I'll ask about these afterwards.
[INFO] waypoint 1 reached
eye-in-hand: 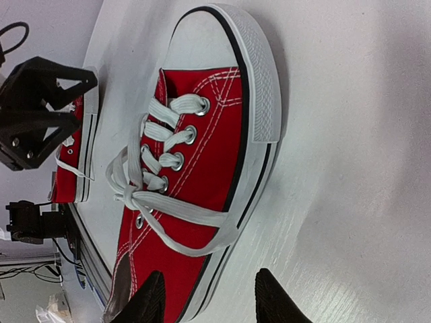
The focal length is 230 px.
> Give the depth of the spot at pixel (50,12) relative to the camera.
41.2 cm
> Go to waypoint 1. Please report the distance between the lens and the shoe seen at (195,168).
11.7 cm
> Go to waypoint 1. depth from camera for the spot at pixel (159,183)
12.7 cm
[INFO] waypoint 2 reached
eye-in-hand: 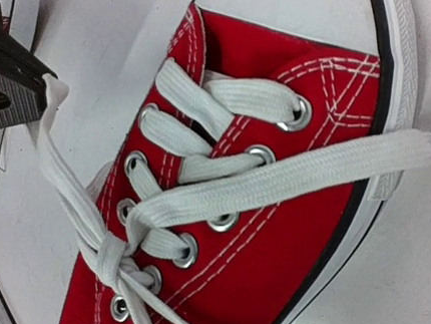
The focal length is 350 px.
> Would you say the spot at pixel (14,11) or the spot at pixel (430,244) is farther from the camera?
the spot at pixel (14,11)
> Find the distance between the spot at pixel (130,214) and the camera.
9.8 cm
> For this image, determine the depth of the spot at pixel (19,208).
27.3 cm
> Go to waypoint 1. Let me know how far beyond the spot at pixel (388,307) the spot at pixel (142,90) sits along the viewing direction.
17.4 cm
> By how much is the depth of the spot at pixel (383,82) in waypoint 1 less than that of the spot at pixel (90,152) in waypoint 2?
12.1 cm
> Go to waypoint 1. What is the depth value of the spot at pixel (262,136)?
11.5 cm
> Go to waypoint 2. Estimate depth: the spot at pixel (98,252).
10.0 cm
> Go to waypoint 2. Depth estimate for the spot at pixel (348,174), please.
7.9 cm
